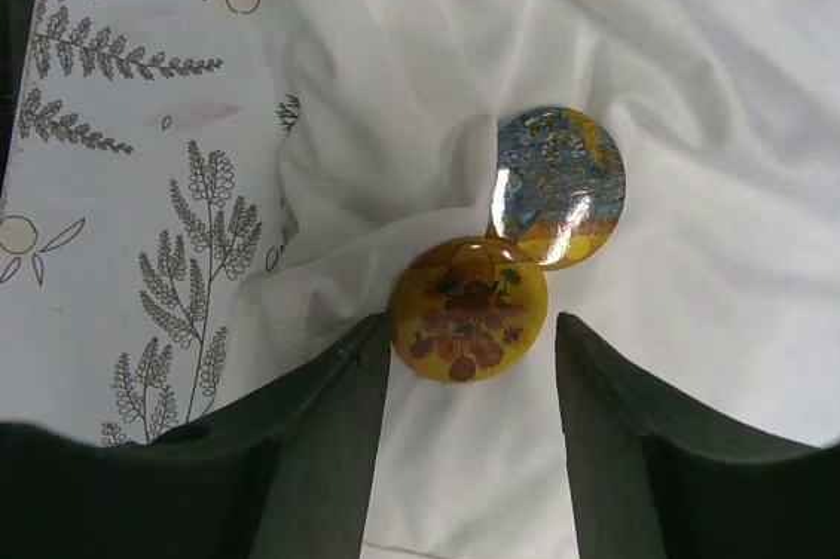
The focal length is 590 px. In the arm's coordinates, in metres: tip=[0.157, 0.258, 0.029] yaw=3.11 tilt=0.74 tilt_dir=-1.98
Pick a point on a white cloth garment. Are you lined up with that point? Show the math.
White cloth garment: at (751, 37)
Going straight down, the gripper lands at: (470, 326)
Error right in the image ≈ 0.092 m
Error up in the image ≈ 0.077 m
Image right, in the arm's axes = (cos(yaw), sin(yaw)) = (cos(3.11), sin(3.11)) = (-1.000, 0.032)
Image up, in the arm's axes = (-sin(yaw), cos(yaw)) = (-0.032, -1.000)
Move = error right × image right + error up × image up = 0.092 × (-1.000, 0.032) + 0.077 × (-0.032, -1.000) = (-0.094, -0.074) m
New position = tip + move = (0.157, 0.258) + (-0.094, -0.074) = (0.063, 0.184) m
Distance to move = √((-0.094)² + (-0.074)²) = 0.120 m
Lined up (within 0.02 m)? 0.120 ≥ 0.02, so no
